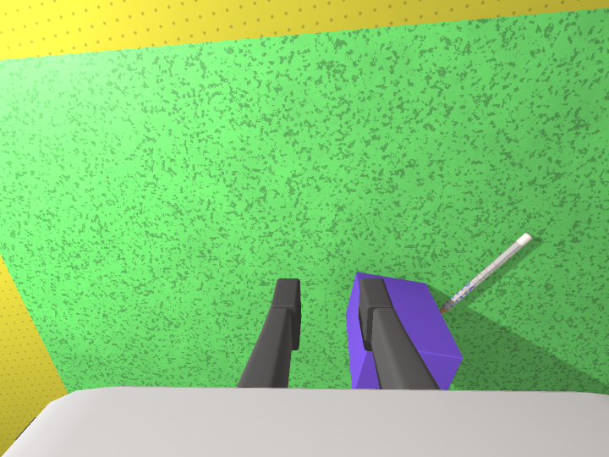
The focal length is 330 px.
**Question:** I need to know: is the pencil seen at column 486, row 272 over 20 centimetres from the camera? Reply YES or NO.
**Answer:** YES

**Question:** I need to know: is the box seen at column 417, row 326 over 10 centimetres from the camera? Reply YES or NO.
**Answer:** YES

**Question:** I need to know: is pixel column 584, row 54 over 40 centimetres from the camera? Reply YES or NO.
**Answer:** NO

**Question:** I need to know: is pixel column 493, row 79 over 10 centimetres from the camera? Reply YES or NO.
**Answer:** YES

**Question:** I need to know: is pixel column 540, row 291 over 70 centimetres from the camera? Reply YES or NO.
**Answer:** NO

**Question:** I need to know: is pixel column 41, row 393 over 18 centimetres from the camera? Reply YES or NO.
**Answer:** YES

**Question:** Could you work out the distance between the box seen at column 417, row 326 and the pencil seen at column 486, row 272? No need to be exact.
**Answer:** About 10 centimetres apart.

